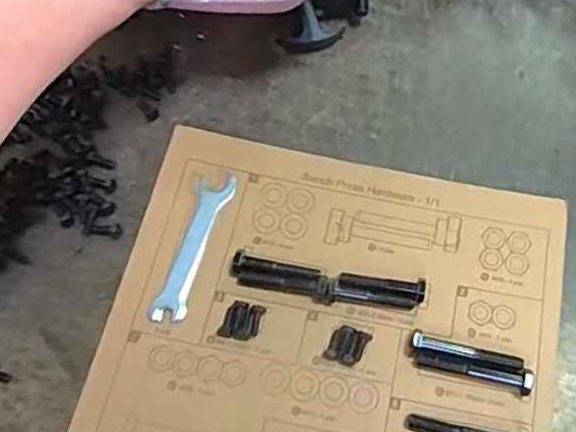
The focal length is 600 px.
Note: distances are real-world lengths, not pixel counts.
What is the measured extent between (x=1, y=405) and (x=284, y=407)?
18.1 centimetres

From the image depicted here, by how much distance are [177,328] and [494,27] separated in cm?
36.0

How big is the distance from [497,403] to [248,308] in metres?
0.177

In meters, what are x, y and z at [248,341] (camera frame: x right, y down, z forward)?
(-0.026, 0.084, 0.408)

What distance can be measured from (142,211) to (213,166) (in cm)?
6.0

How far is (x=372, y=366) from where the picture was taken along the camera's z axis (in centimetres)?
39.8

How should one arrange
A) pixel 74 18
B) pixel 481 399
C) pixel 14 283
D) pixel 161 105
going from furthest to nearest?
pixel 161 105 > pixel 14 283 > pixel 481 399 > pixel 74 18

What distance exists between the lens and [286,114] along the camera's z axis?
483 mm

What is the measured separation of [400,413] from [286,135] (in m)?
0.224

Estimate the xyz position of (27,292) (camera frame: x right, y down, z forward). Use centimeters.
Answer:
(-17.8, 5.3, 44.0)

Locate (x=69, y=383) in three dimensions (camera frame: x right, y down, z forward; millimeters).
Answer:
(-141, 110, 413)

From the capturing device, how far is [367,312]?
41.2 cm

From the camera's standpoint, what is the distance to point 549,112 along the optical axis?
0.470 metres

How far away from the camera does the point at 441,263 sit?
1.385 feet

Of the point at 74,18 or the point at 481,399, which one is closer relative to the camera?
the point at 74,18

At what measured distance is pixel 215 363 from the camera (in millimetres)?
404

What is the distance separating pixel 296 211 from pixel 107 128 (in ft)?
0.533

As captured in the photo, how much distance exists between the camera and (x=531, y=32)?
503 mm

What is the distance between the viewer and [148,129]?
0.481 m

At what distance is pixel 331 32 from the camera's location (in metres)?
0.498

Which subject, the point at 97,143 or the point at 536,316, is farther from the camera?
the point at 97,143

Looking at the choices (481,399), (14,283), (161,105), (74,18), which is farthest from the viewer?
(161,105)

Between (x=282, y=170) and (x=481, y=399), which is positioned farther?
(x=282, y=170)
